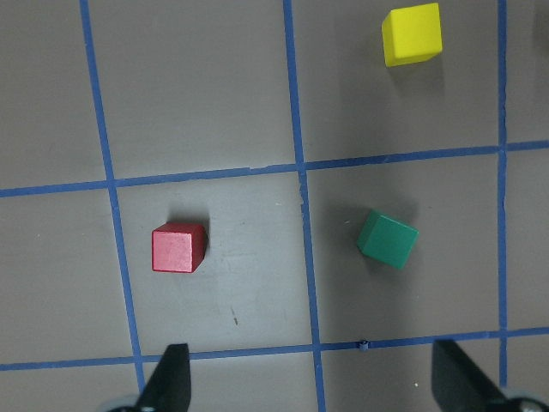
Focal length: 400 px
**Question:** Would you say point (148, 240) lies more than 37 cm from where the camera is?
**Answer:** Yep

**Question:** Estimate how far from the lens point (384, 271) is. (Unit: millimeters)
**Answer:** About 502 mm from the camera.

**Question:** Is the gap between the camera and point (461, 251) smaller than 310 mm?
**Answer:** Nope

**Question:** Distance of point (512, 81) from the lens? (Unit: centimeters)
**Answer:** Approximately 46.2 cm.

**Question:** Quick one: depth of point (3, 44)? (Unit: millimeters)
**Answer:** Roughly 476 mm from the viewpoint.

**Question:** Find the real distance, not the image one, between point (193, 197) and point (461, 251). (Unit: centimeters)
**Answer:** That's roughly 34.1 cm.

